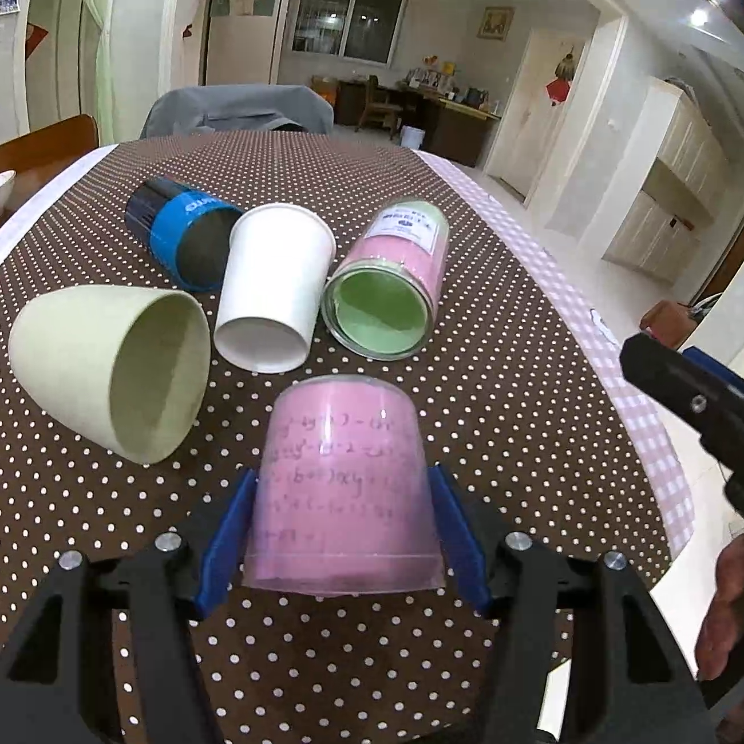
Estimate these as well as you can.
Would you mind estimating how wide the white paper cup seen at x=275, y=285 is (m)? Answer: 0.056 m, roughly.
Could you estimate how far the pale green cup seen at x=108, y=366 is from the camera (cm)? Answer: About 10.3 cm.
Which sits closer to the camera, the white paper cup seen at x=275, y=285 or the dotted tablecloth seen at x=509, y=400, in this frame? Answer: The white paper cup, I think.
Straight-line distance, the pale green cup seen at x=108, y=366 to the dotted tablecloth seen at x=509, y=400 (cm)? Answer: It's about 22.9 cm.
